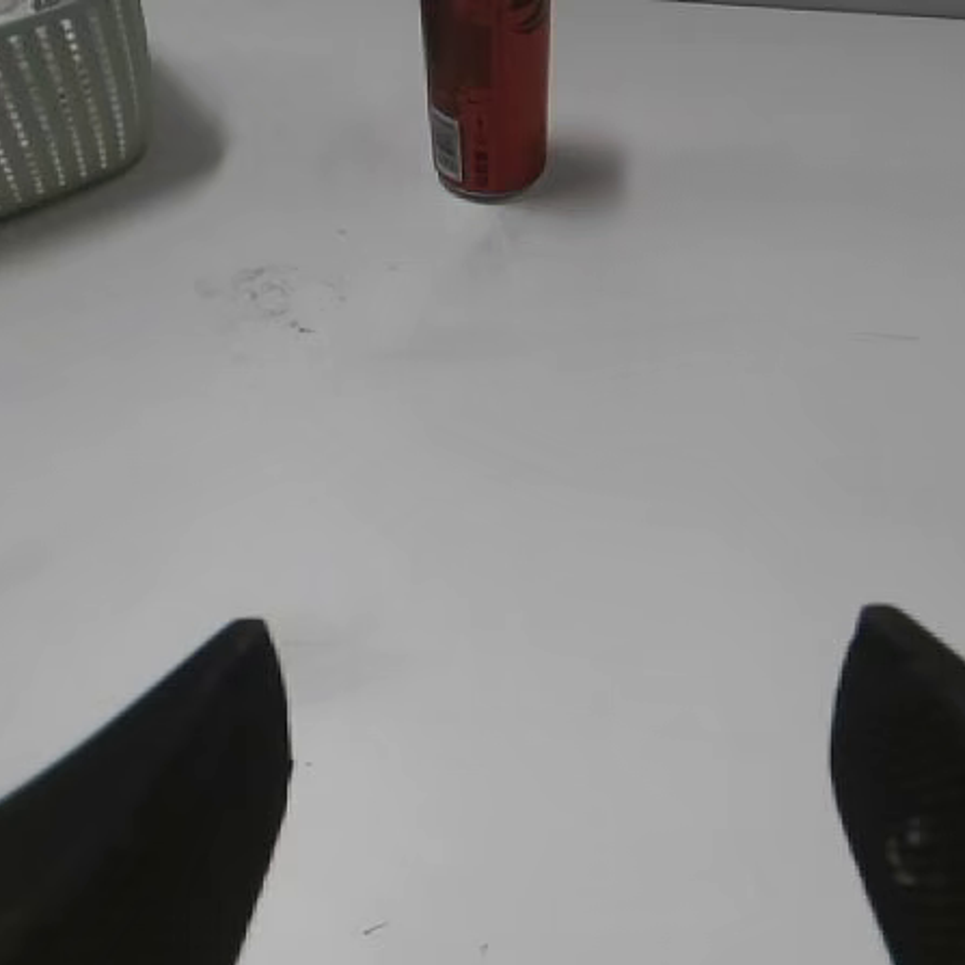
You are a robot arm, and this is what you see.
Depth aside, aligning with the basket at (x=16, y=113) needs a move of 22.4 cm left and 2.8 cm up.
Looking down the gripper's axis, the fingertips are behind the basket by 37.7 cm.
